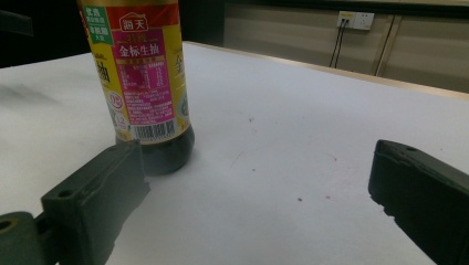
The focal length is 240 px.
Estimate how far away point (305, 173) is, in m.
0.210
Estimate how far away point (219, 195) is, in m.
0.187
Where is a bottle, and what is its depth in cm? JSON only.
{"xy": [145, 83], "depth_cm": 16.0}
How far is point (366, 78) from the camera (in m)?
0.460
